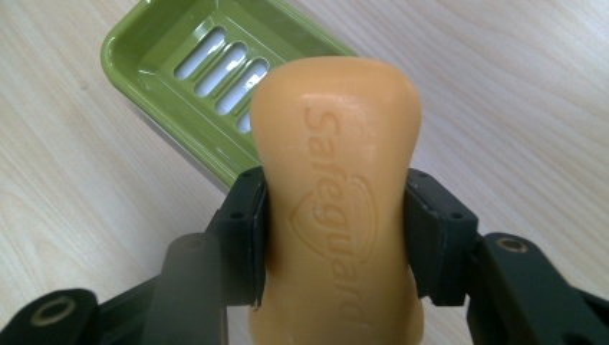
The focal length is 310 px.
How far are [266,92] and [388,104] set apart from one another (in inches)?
1.21

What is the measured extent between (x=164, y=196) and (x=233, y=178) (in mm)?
62

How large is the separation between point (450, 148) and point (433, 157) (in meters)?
0.012

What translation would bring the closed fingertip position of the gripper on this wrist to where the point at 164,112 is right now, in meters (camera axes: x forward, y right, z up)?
(0.046, -0.080, 0.037)

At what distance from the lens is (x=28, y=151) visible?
196mm

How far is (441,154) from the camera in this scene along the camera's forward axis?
0.603ft

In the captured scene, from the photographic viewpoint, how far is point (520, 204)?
17.7 cm

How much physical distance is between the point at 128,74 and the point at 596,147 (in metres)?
0.269

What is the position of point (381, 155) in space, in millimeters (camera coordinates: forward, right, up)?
(76, 19, 4)

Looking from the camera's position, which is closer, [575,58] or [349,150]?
[349,150]

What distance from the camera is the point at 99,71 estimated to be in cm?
20.2

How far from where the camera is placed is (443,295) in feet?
0.238

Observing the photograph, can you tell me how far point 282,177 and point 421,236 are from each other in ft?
0.124

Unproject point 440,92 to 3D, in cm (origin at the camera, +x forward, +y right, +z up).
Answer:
(19.0, 8.3, 4.8)

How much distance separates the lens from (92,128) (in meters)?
0.196

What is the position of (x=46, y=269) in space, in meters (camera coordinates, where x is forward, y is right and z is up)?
(0.184, -0.153, -0.058)

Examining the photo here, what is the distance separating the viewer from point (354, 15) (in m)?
0.200

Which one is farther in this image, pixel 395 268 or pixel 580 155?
pixel 580 155

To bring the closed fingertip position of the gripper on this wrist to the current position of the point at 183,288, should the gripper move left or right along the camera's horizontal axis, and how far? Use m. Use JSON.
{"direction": "left", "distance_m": 0.031}

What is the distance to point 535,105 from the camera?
0.186 meters

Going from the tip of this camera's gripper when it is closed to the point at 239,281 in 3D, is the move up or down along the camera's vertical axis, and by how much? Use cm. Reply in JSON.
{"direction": "down", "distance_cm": 1.9}

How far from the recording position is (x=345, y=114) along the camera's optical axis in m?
0.074

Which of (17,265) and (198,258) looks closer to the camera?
(198,258)

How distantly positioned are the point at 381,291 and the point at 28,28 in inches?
10.87

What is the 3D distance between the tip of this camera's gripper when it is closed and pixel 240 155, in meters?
0.083
